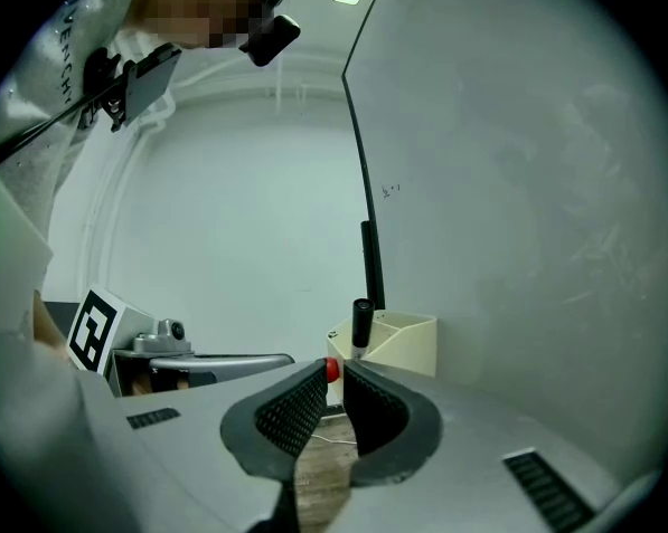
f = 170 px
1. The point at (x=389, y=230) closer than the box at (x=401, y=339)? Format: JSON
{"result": false}
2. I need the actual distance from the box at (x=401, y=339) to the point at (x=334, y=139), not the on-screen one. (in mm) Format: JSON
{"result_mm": 2021}
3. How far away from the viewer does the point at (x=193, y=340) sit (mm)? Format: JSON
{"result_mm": 1030}
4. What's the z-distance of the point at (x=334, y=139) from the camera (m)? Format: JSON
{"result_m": 1.571}
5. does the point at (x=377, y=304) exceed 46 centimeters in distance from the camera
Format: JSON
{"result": false}
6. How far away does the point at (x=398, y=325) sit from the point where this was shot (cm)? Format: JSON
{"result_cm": 23.1}
